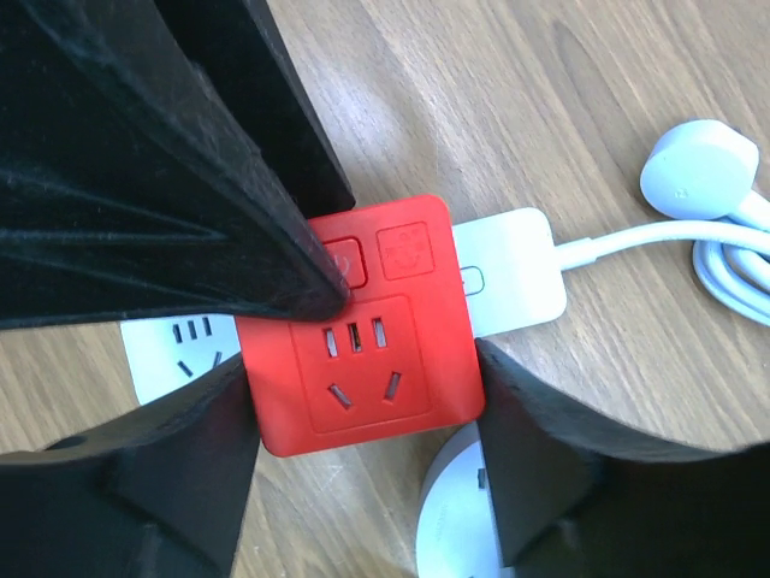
1. Euclidean distance, fingertips → the red cube adapter at (386, 370), in inches? Number only.
1.2
